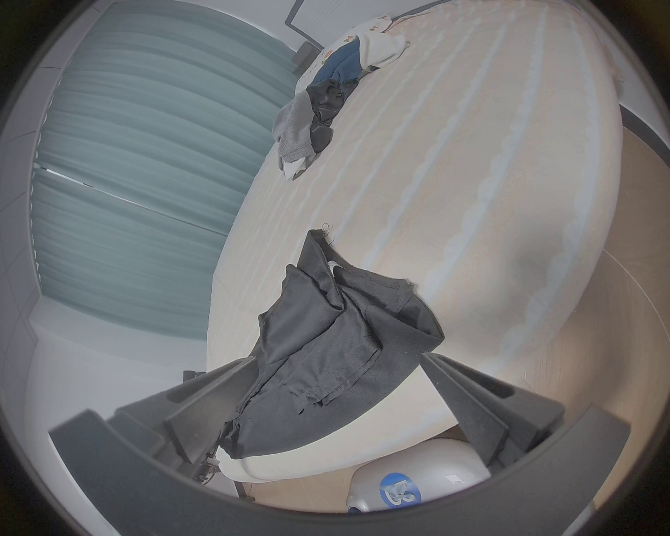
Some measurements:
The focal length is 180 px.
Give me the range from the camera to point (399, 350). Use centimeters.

Roughly 13.4 cm.

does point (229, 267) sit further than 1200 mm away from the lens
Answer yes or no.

No.

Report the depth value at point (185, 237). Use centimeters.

Roughly 135.3 cm.

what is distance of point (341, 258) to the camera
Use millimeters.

Roughly 231 mm.

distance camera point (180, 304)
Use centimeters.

Roughly 165.8 cm.

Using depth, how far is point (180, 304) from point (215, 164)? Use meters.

Roughly 1.561 m.

